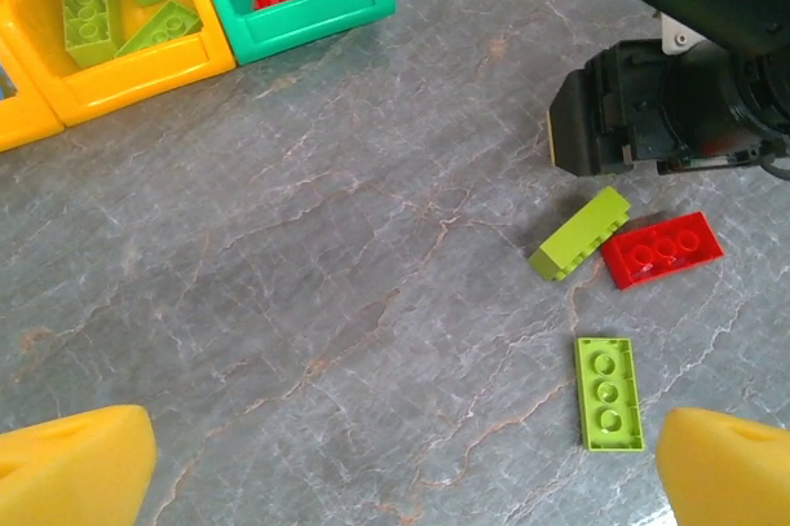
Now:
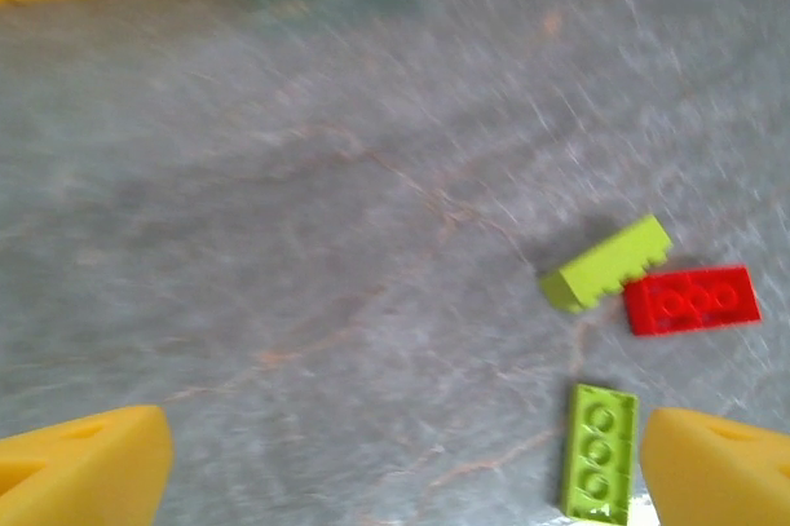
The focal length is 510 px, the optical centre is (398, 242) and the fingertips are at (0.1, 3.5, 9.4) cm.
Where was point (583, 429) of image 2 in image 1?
[590, 376]
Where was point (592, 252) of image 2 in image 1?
[566, 227]
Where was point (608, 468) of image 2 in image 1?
[617, 404]
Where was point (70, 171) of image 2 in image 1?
[134, 247]
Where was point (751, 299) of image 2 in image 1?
[712, 239]
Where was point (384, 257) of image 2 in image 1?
[396, 266]
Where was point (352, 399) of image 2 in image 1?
[390, 386]
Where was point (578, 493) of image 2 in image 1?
[596, 429]
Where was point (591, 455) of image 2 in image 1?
[601, 396]
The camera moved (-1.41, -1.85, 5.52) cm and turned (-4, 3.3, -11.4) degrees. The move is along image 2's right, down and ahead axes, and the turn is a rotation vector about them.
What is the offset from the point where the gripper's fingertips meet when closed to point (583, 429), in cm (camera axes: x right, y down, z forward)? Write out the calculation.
Match in image 1: (590, 376)
Lens distortion: small
Without the rotation = (590, 376) rotated by (4, -3.3, 11.4) degrees = (529, 368)
Parallax in y = 368 - 429 = -61 px
Pixels from centre = 368 - 242 = 126 px
Depth = (focal length * move down - pixels from centre * move ahead) / parallax = (510 * (-1.85) - 126 * 5.52) / (-61) = (-943.5 - 695.52) / (-61) = -1639.02 / (-61) = 26.9 cm
Right of the camera = (x - centre x) * depth / focal length = (583 - 398) * 26.9 / 510 = 9.8 cm
Down from the camera = (y - centre y) * depth / focal length = (429 - 242) * 26.9 / 510 = 9.9 cm
Offset = (right, down, depth) - fingertips = (9.8, 9.9, 26.9) - (0.1, 3.5, 9.4) = (9.7, 6.4, 17.5) cm
If I closed now, would that point be between the fingertips? no
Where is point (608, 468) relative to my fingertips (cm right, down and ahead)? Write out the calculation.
Match in image 1: (617, 404)
Lens distortion: small
Without the rotation = (617, 404) rotated by (4, -3.3, 11.4) degrees = (548, 398)
Parallax in y = 398 - 468 = -70 px
Pixels from centre = 398 - 242 = 156 px
Depth = (focal length * move down - pixels from centre * move ahead) / parallax = (510 * (-1.85) - 156 * 5.52) / (-70) = (-943.5 - 861.12) / (-70) = -1804.62 / (-70) = 25.8 cm
Right of the camera ~ 10.7 cm
Down from the camera ~ 11.5 cm
Offset = (right, down, depth) - fingertips = (10.7, 11.5, 25.8) - (0.1, 3.5, 9.4) = (10.6, 8.0, 16.4) cm
If I closed now, would that point be between the fingertips? no
